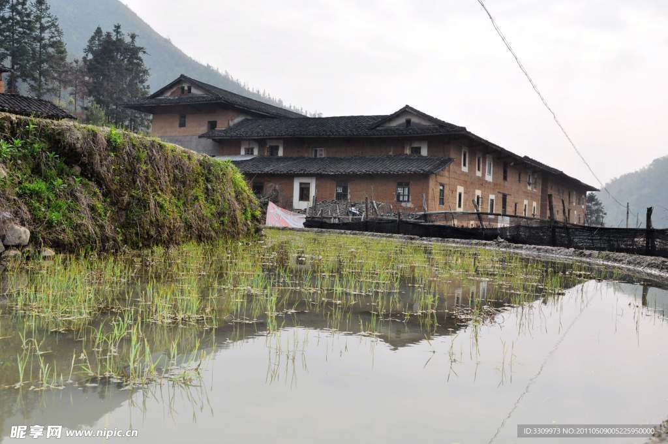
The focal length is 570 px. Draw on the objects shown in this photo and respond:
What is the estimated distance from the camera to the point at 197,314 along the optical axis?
17.7 feet

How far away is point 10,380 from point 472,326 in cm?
392

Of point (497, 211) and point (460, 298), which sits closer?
point (460, 298)

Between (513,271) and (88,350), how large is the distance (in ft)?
29.0

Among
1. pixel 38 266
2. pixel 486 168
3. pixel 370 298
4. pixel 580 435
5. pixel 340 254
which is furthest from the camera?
pixel 486 168

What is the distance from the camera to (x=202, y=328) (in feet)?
16.0

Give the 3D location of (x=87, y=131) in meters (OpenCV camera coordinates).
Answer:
(-5.01, -1.83, 11.64)

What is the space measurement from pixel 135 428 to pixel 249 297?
12.6 feet

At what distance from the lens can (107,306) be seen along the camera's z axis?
5.60m

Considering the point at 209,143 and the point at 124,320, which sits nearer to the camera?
the point at 124,320

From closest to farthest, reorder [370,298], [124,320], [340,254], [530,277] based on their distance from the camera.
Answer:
[124,320] → [370,298] → [530,277] → [340,254]

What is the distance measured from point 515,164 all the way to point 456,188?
419 inches

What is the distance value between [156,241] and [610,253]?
11473 mm

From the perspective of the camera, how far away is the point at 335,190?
3700 centimetres

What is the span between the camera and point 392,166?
34750mm

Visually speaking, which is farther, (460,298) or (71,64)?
(71,64)

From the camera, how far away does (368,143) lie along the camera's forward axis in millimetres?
38656

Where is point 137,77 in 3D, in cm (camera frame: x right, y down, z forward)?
(-2199, -1621, 6431)

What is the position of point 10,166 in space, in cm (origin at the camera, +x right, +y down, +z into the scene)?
(-572, -99, 1013)

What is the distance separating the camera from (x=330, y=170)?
119ft

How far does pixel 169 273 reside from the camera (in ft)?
27.7

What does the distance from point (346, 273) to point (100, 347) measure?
5.79m

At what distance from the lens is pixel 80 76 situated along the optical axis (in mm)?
64625
